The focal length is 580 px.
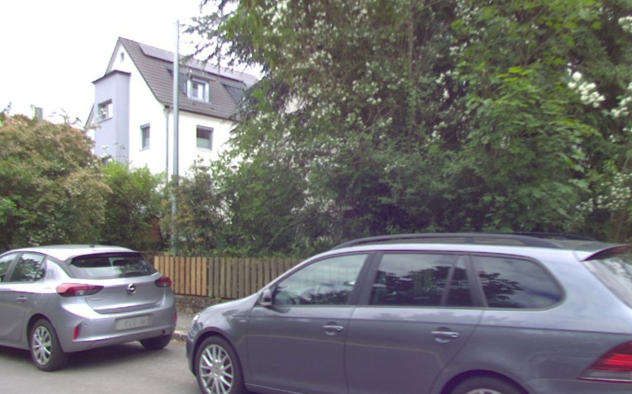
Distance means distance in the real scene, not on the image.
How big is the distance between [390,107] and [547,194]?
8.49 feet

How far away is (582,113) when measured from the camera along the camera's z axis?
299 inches

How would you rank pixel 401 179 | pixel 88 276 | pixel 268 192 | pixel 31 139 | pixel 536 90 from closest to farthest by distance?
pixel 88 276 < pixel 536 90 < pixel 401 179 < pixel 268 192 < pixel 31 139

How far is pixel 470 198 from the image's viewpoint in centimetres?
768

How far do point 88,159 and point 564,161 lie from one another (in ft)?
48.4

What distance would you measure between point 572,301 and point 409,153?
4594 millimetres

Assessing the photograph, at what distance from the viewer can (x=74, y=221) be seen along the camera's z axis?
16.5 m

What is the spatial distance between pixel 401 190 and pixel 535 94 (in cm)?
249

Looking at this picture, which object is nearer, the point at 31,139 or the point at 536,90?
the point at 536,90

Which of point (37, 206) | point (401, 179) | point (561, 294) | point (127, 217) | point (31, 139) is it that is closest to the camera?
point (561, 294)

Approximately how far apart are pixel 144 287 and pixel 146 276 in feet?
0.49

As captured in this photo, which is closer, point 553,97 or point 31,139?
point 553,97

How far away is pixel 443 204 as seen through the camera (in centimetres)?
793

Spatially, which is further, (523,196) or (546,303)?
(523,196)

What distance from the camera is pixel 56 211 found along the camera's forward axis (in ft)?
51.8

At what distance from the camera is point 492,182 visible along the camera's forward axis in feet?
24.2

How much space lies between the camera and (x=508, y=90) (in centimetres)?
671

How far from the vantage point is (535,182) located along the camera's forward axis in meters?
7.14

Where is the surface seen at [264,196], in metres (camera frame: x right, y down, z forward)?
(-0.94, 0.00, 10.57)

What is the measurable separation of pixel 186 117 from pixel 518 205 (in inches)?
1002

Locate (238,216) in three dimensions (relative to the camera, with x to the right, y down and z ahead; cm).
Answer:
(-154, 37, 1149)

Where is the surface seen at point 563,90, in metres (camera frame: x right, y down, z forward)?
(3.25, -1.34, 7.65)

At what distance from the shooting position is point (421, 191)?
26.2 feet
